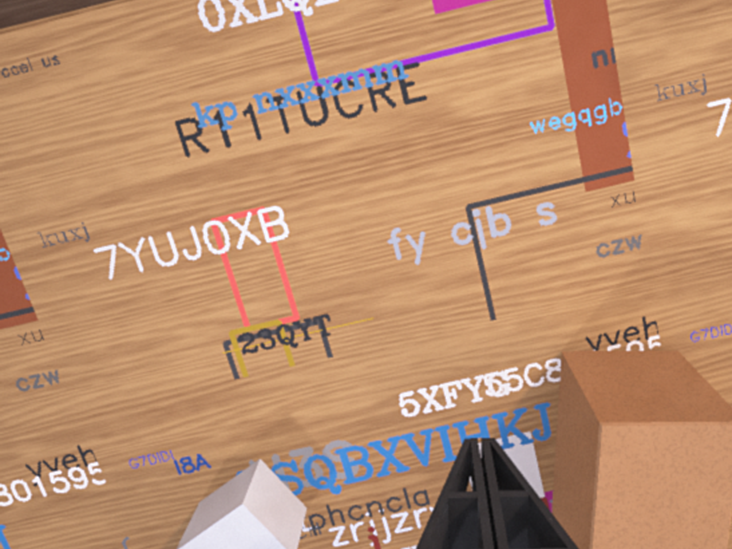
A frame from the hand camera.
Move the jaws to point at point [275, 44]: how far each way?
6.9 cm to the left, 9.7 cm up
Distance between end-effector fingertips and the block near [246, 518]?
13.5 cm
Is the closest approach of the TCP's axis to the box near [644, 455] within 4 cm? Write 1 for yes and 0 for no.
0
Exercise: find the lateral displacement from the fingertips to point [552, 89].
3.3 cm to the right
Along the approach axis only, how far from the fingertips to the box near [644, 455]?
4.9 cm
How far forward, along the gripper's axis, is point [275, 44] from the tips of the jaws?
10.8 cm
